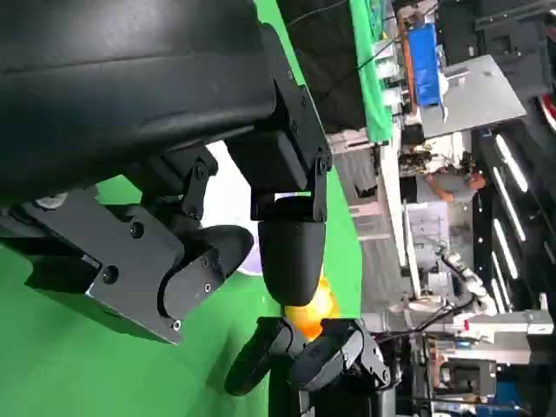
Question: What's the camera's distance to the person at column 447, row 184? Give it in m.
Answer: 3.979 metres

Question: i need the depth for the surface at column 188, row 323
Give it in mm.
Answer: 225 millimetres

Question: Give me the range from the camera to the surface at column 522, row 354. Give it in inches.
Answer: 121.5 inches

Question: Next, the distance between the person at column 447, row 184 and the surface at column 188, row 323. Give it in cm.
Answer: 426.4 centimetres

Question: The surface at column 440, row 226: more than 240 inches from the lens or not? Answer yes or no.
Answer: no

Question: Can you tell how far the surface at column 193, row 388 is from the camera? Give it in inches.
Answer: 8.6 inches

